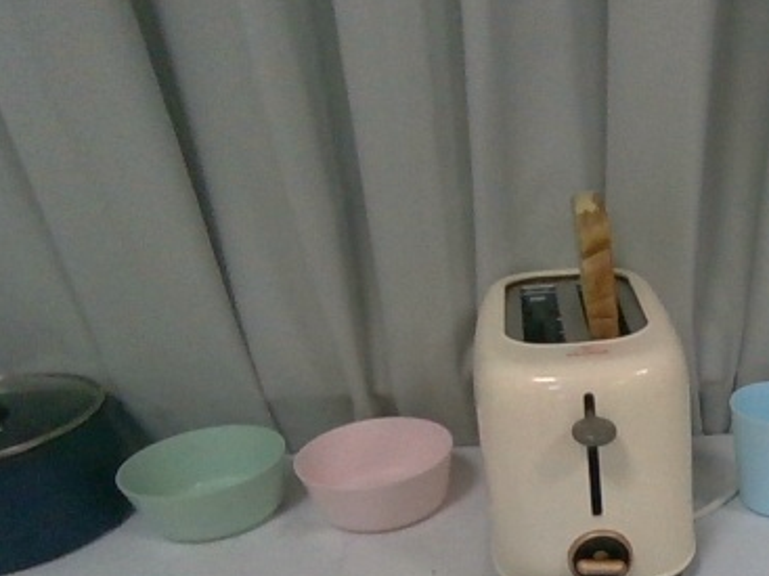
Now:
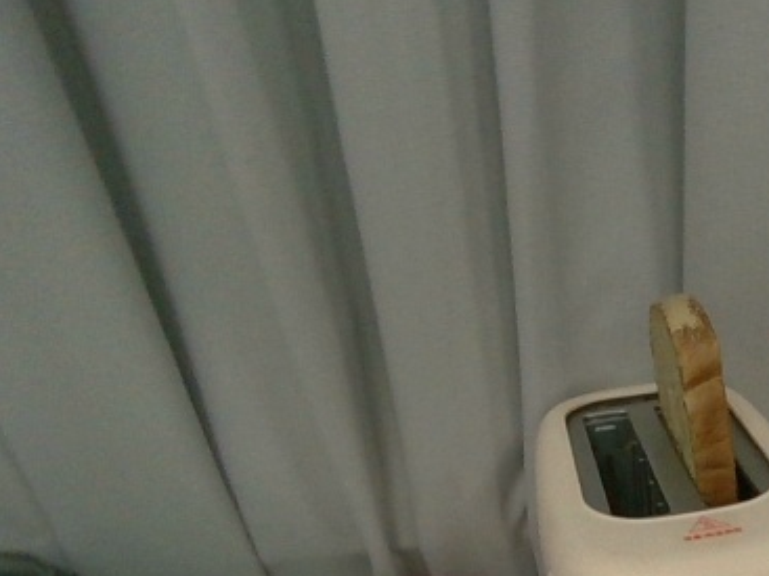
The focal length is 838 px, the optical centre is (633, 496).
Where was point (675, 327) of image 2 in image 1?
[579, 212]
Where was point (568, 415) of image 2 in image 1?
[508, 286]
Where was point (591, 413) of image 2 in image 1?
[527, 286]
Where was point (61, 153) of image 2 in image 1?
[128, 52]
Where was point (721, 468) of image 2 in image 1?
[608, 318]
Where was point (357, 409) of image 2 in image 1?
[346, 274]
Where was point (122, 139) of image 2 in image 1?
[173, 44]
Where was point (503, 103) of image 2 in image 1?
[466, 35]
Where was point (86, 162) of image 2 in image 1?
[146, 60]
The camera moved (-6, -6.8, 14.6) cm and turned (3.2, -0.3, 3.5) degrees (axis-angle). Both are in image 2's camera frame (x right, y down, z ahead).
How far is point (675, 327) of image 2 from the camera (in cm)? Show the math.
Match in image 1: (579, 212)
Lens distortion: small
Without the rotation = (579, 212) rotated by (-3.2, 0.3, -3.5) degrees = (569, 267)
Parallax in x = 569 - 675 = -106 px
Pixels from centre = 569 - 633 = -64 px
Depth = (focal length * move right - pixels from centre * move ahead) / parallax = (838 * (-6) - (-64) * 14.6) / (-106) = (-5028 - (-934.4)) / (-106) = -4093.6 / (-106) = 38.6 cm
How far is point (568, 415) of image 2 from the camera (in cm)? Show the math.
Match in image 1: (508, 286)
Lens distortion: small
Without the rotation = (508, 286) rotated by (-3.2, 0.3, -3.5) degrees = (503, 343)
Parallax in y = 343 - 415 = -72 px
Pixels from centre = 343 - 496 = -153 px
Depth = (focal length * move down - pixels from centre * move ahead) / parallax = (838 * (-6.8) - (-153) * 14.6) / (-72) = (-5698.4 - (-2233.8)) / (-72) = -3464.6 / (-72) = 48.1 cm
